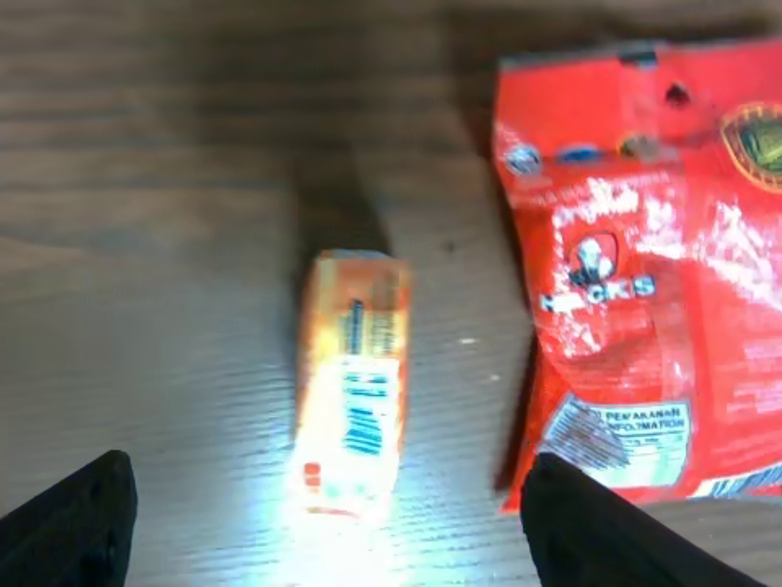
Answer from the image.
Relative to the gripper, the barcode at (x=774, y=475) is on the right.
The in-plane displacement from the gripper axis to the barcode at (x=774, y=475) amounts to 15.4 cm to the right and 6.2 cm down.
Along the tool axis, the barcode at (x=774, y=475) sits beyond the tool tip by 6.3 cm.
